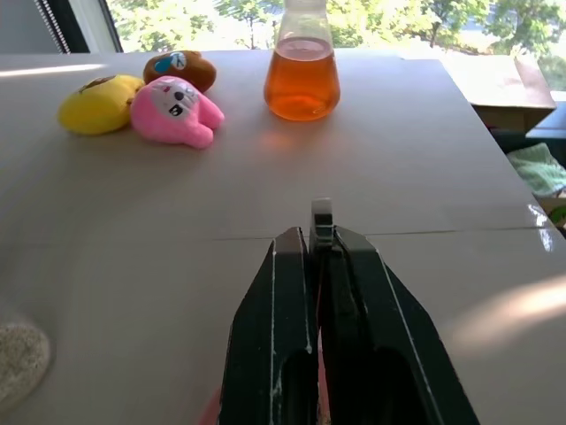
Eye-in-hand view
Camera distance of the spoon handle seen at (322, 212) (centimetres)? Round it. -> 8 centimetres
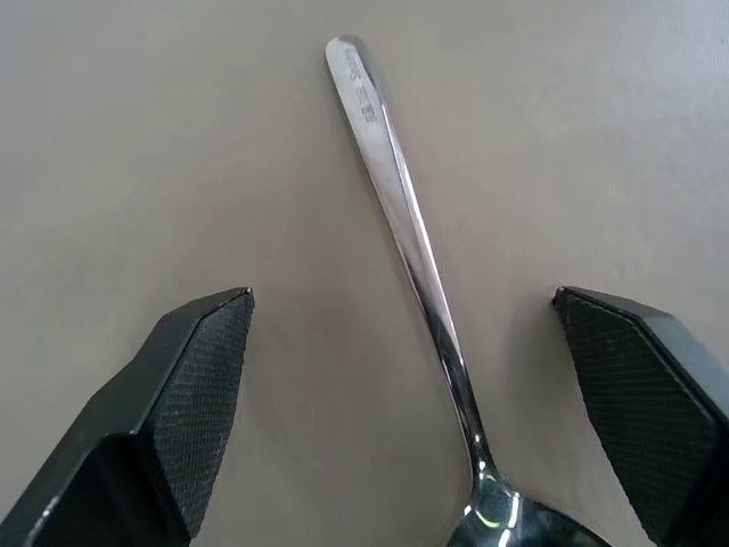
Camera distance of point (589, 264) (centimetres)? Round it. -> 11 centimetres
